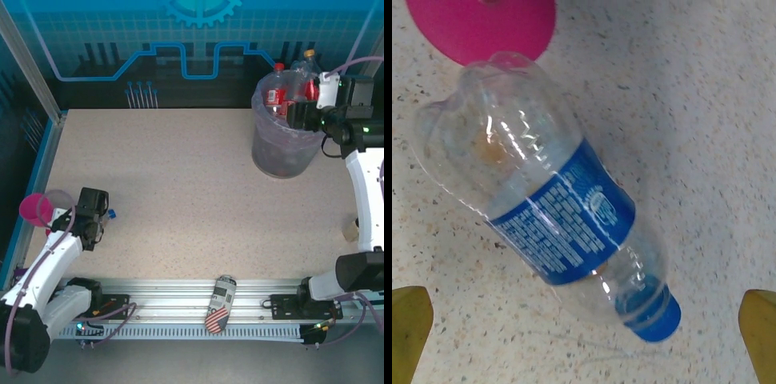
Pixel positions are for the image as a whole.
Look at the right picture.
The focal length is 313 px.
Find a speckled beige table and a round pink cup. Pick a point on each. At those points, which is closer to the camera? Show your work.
Speckled beige table: at (740, 121), depth: about 23.3 cm
Round pink cup: at (484, 28), depth: about 15.7 cm
Compare the depths: 15.7 < 23.3
Closer to the camera: round pink cup
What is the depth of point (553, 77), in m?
0.174
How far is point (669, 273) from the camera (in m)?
0.208
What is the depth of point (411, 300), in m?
0.085
